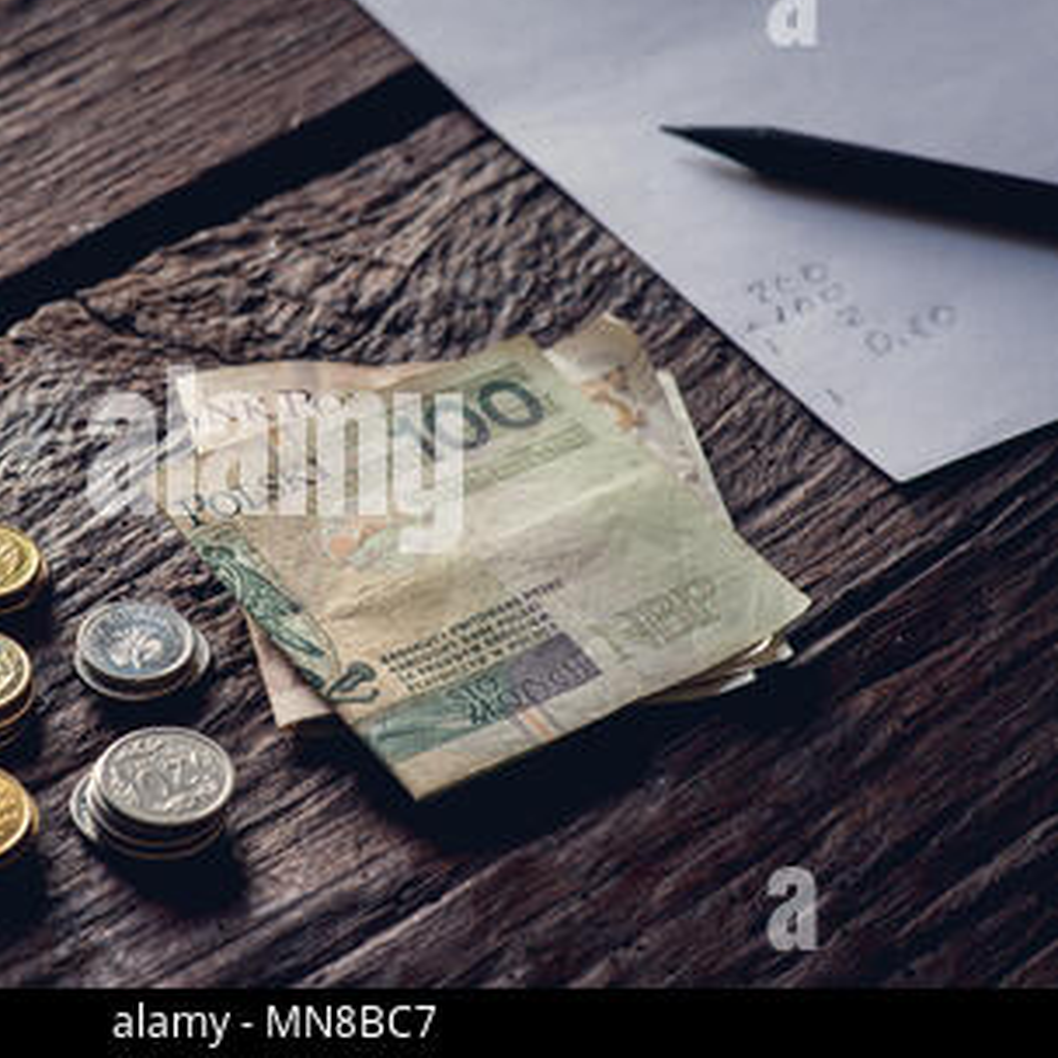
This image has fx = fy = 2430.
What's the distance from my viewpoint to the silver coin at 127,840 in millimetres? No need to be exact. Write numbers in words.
three hundred eighteen millimetres
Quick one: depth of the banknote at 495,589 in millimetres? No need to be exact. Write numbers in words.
three hundred fifty-one millimetres
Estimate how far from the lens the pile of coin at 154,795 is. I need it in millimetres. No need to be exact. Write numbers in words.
three hundred seventeen millimetres
